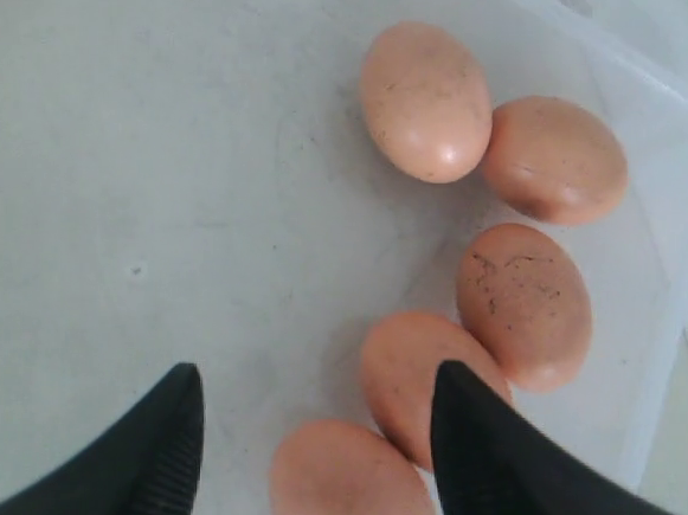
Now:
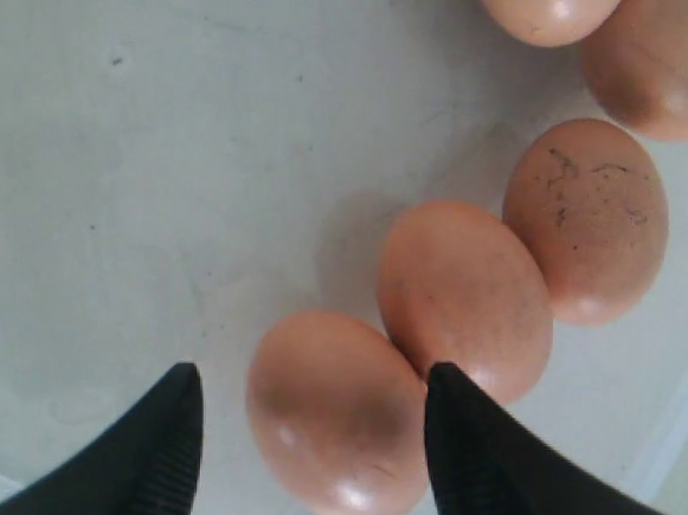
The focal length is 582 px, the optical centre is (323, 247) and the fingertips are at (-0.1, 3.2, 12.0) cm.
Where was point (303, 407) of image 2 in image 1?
[315, 497]
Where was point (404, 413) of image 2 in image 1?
[398, 490]
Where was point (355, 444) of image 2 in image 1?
out of view
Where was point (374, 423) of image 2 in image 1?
[375, 502]
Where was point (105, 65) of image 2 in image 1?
[129, 275]
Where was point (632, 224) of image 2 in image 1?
[547, 298]
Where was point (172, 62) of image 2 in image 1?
[176, 260]
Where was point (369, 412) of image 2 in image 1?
[369, 493]
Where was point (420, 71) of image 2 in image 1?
[366, 220]
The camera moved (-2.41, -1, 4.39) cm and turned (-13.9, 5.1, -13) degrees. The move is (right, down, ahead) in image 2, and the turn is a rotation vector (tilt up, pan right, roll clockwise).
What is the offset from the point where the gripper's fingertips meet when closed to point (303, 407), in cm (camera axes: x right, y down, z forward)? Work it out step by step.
Same point in image 1: (315, 497)
Lens distortion: small
Without the rotation = (315, 497) rotated by (13.9, -5.1, 13) degrees = (228, 332)
Parallax in x = 228 - 303 = -75 px
Pixels from centre = 228 - 323 = -95 px
Depth = (focal length * move right - pixels from centre * move ahead) / parallax = (582 * (-2.41) - (-95) * 4.39) / (-75) = (-1402.62 - (-417.05)) / (-75) = -985.57 / (-75) = 13.1 cm
Right of the camera = (x - centre x) * depth / focal length = (303 - 323) * 13.1 / 582 = -0.5 cm
Down from the camera = (y - centre y) * depth / focal length = (407 - 247) * 13.1 / 582 = 3.6 cm
From the fingertips = (right, down, depth) - fingertips = (-0.5, 3.6, 13.1) - (-0.1, 3.2, 12.0) = (-0.4, 0.4, 1.1) cm
Between the fingers? maybe
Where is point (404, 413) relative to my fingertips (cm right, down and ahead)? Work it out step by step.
Same point in image 1: (398, 490)
Lens distortion: small
Without the rotation = (398, 490) rotated by (13.9, -5.1, 13) degrees = (306, 341)
Parallax in x = 306 - 404 = -98 px
Pixels from centre = 306 - 323 = -17 px
Depth = (focal length * move right - pixels from centre * move ahead) / parallax = (582 * (-2.41) - (-17) * 4.39) / (-98) = (-1402.62 - (-74.63)) / (-98) = -1327.99 / (-98) = 13.6 cm
Right of the camera = (x - centre x) * depth / focal length = (404 - 323) * 13.6 / 582 = 1.9 cm
Down from the camera = (y - centre y) * depth / focal length = (413 - 247) * 13.6 / 582 = 3.9 cm
From the fingertips = (right, down, depth) - fingertips = (1.9, 3.9, 13.6) - (-0.1, 3.2, 12.0) = (2.0, 0.7, 1.6) cm
Between the fingers? maybe
